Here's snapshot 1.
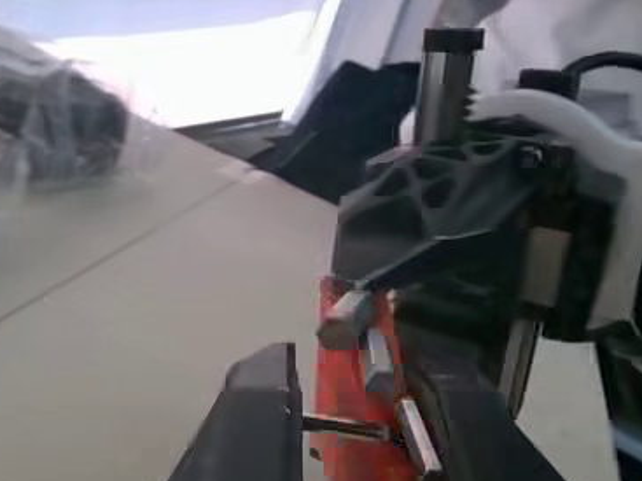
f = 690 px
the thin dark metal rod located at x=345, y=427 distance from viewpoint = 8 cm
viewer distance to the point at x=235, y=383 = 8 cm
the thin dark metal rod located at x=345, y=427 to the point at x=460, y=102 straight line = 11 cm
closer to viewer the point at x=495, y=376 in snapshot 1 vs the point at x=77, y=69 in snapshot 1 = the point at x=495, y=376 in snapshot 1
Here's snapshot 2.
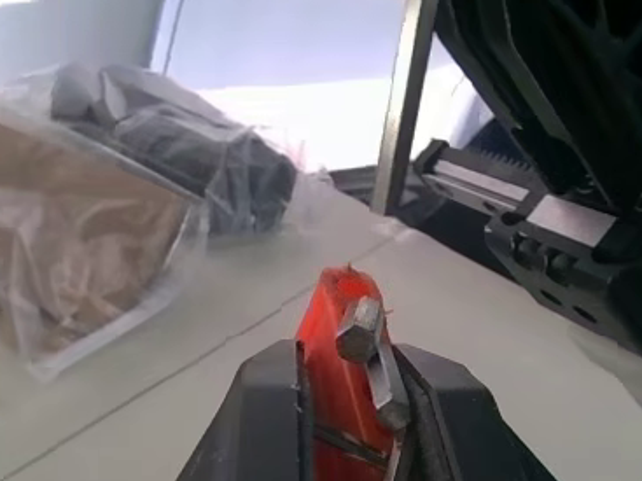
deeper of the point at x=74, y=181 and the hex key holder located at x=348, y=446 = the point at x=74, y=181
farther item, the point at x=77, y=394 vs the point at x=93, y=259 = the point at x=93, y=259
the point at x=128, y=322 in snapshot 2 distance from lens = 39 cm
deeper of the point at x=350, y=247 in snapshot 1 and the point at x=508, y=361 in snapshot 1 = the point at x=508, y=361 in snapshot 1
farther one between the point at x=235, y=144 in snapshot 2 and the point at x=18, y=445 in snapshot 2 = the point at x=235, y=144 in snapshot 2
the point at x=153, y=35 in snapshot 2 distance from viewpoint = 107 cm
